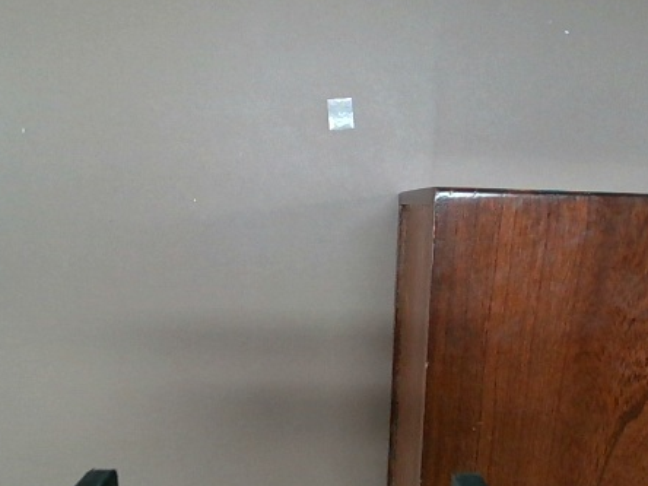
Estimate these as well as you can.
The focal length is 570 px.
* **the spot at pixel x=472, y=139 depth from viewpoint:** 56 centimetres
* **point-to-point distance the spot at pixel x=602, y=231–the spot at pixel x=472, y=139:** 23 centimetres
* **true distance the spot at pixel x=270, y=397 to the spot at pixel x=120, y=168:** 28 centimetres
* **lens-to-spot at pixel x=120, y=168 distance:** 57 centimetres
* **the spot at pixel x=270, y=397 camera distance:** 58 centimetres
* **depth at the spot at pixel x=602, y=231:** 36 centimetres
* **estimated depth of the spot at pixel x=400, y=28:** 55 centimetres
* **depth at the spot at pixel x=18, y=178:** 57 centimetres
